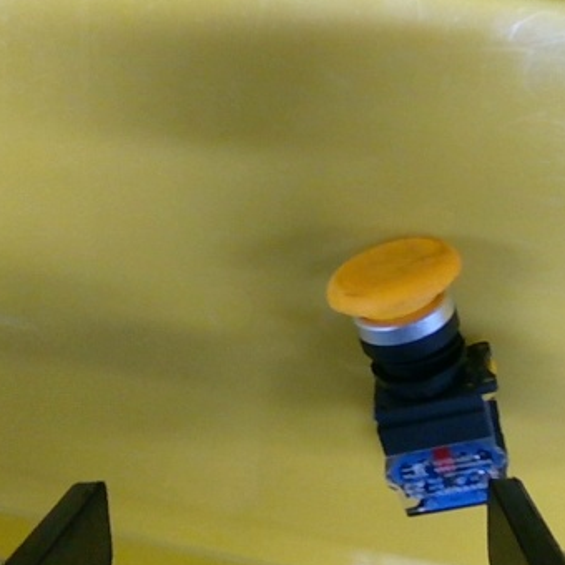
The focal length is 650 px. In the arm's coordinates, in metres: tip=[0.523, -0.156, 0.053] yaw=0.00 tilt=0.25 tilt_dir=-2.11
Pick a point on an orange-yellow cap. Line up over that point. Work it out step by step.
Orange-yellow cap: at (394, 280)
Spot straight below the gripper: (328, 380)
Gap right in the picture: about 0.023 m
Gap up in the picture: about 0.048 m
Picture right, in the arm's axes = (cos(yaw), sin(yaw)) = (cos(0.00), sin(0.00)) = (1.000, 0.000)
Picture up, in the arm's axes = (-sin(yaw), cos(yaw)) = (0.000, 1.000)
Move = gap right * picture right + gap up * picture up = 0.023 * (1.000, 0.000) + 0.048 * (0.000, 1.000) = (0.023, 0.048) m
New position = tip + move = (0.523, -0.156) + (0.023, 0.048) = (0.546, -0.108) m
Distance to move = sqrt(0.023^2 + 0.048^2) = 0.053 m
Already lined up (within 0.02 m)? 0.053 >= 0.02, so no
